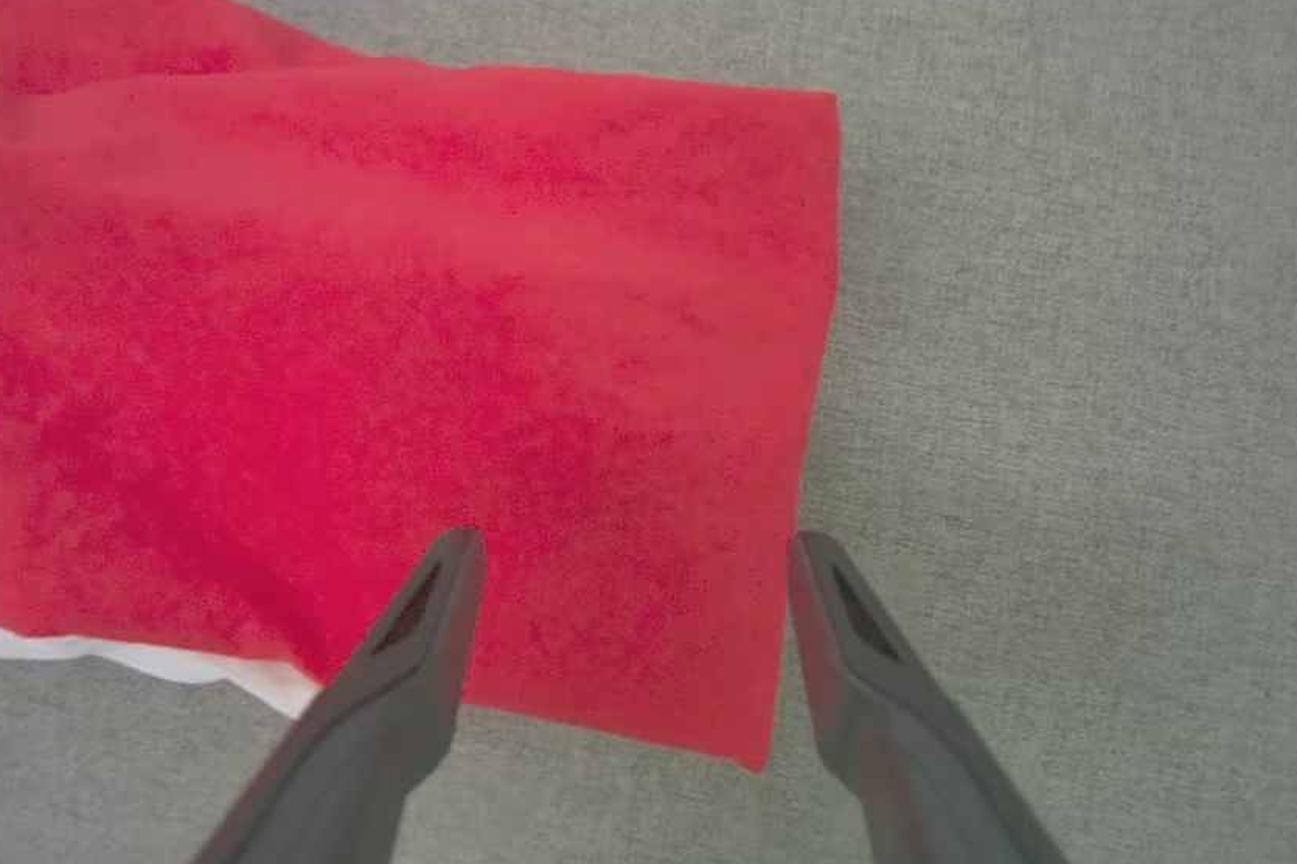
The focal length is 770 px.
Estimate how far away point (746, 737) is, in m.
0.152
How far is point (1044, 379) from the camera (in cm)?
17.1
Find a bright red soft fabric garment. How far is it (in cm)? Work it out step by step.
Position in the image: (233, 319)
Edges: (198, 648), (289, 27)
Apparent span = sqrt((289 - 198)^2 + (648 - 27)^2) = 628 px
Real span ≈ 13.2 cm
Depth = focal length * real span / apparent span = 770 * 13.2 / 628 = 16.2 cm
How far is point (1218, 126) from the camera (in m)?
0.176
